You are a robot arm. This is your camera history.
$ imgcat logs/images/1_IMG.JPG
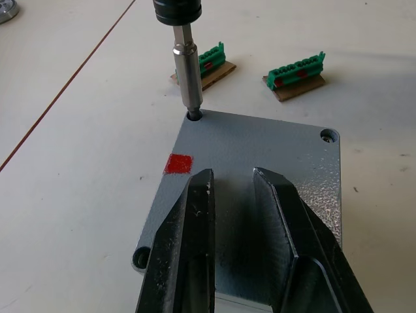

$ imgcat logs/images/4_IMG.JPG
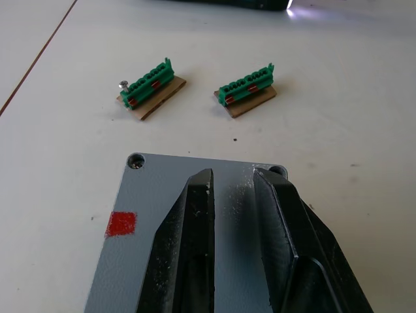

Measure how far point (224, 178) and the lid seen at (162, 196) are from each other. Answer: Approx. 1 inch.
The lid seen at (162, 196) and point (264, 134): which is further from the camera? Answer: Point (264, 134).
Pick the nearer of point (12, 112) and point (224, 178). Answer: Point (224, 178).
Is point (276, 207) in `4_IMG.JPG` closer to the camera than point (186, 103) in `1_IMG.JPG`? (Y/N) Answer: Y.
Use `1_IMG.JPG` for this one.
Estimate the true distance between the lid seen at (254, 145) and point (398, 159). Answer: Approx. 5 inches.
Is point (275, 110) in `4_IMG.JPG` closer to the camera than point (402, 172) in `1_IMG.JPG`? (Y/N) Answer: N.
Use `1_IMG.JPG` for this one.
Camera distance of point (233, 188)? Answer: Approx. 4 inches.
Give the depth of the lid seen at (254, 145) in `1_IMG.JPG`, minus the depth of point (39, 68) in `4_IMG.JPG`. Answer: -5 inches.
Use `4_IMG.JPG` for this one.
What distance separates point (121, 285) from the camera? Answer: Approx. 3 inches.
